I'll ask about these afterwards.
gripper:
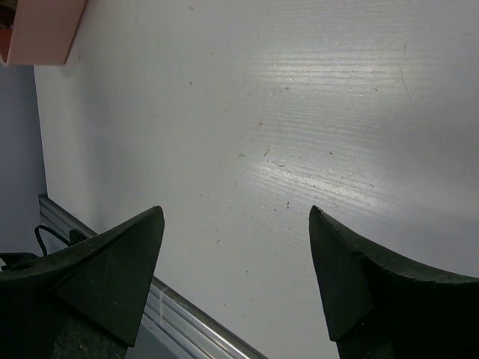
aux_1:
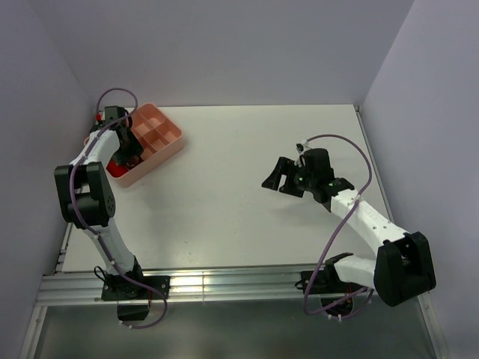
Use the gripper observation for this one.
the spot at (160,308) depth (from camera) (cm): 44
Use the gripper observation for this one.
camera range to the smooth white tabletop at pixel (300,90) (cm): 24
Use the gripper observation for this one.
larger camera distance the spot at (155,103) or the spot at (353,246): spot at (155,103)
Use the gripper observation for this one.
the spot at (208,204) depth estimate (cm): 34
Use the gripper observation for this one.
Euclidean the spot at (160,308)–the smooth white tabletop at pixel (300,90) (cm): 38
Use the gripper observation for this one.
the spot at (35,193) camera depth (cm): 71
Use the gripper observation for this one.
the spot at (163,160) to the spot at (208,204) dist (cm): 9
